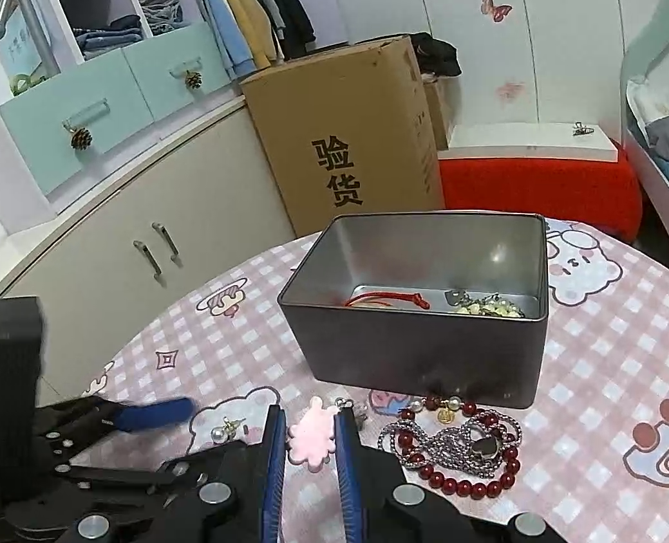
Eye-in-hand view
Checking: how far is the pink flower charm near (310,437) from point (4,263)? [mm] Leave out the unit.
819
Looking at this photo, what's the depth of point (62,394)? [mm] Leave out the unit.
610
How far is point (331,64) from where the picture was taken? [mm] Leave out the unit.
905
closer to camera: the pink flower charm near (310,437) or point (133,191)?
pink flower charm near (310,437)
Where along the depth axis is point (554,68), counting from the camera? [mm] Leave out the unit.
1246
